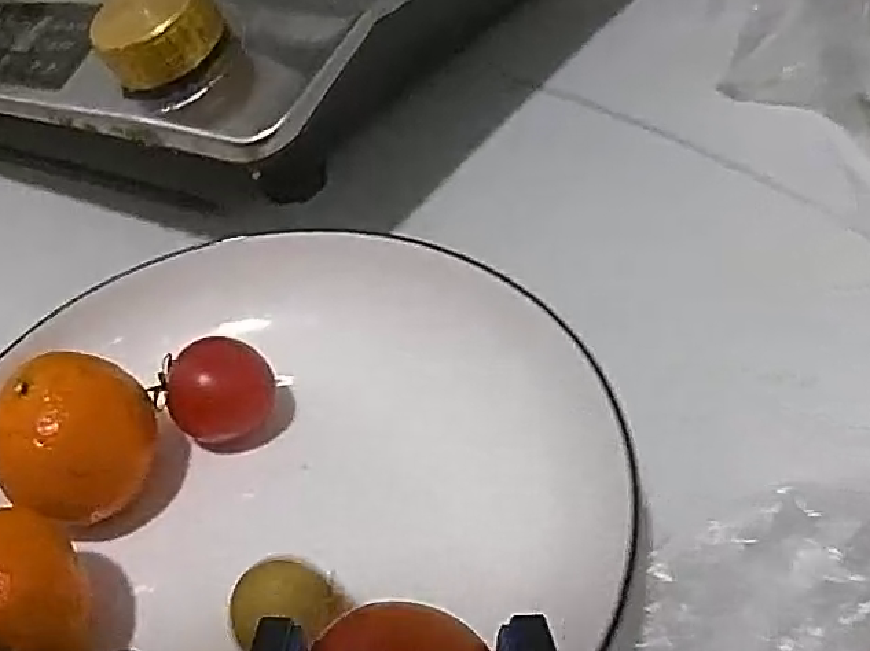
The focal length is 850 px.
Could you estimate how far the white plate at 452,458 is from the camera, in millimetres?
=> 206 millimetres.
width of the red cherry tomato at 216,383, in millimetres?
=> 28 millimetres.
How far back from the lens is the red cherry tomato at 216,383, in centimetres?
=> 20.6 centimetres.
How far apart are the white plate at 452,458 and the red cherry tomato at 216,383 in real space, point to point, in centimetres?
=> 6.1 centimetres.
